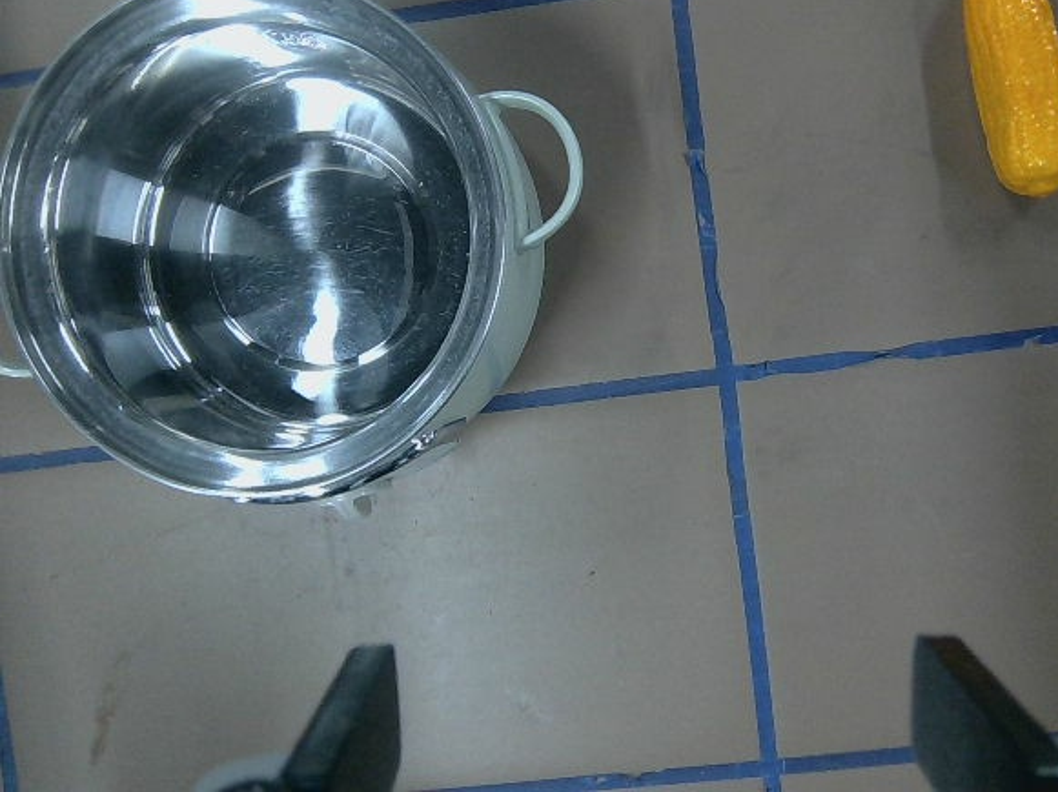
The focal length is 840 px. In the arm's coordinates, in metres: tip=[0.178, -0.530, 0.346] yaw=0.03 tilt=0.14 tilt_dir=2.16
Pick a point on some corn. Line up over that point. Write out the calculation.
Corn: at (1022, 81)
Where the gripper would land: (652, 465)
Gap right in the picture ≈ 0.200 m
Gap up in the picture ≈ 0.207 m
Picture right, in the arm's axes = (cos(yaw), sin(yaw)) = (cos(0.03), sin(0.03)) = (1.000, 0.030)
Picture up, in the arm's axes = (-sin(yaw), cos(yaw)) = (-0.030, 1.000)
Move = gap right · picture right + gap up · picture up = 0.200 · (1.000, 0.030) + 0.207 · (-0.030, 1.000) = (0.194, 0.213) m
Goal = tip + move = (0.178, -0.530) + (0.194, 0.213) = (0.372, -0.317) m
Distance to move = √(0.194² + 0.213²) = 0.288 m
Lined up to begin with (within 0.02 m)? 0.288 ≥ 0.02, so no
